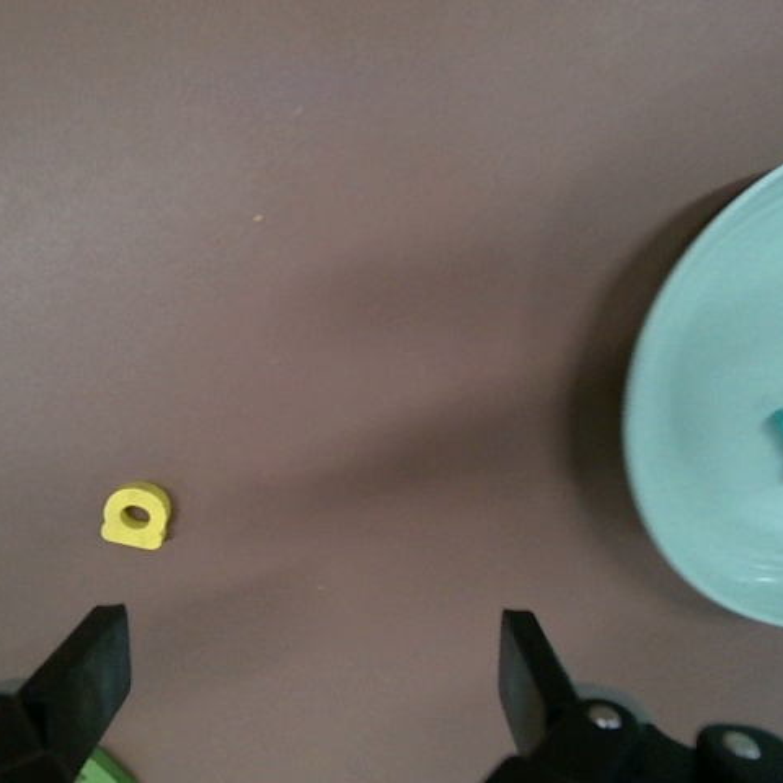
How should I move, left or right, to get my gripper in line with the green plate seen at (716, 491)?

right

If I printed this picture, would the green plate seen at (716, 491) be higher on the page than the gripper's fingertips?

yes

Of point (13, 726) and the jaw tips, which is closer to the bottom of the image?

point (13, 726)

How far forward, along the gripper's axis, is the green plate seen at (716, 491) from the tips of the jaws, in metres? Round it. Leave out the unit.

0.10

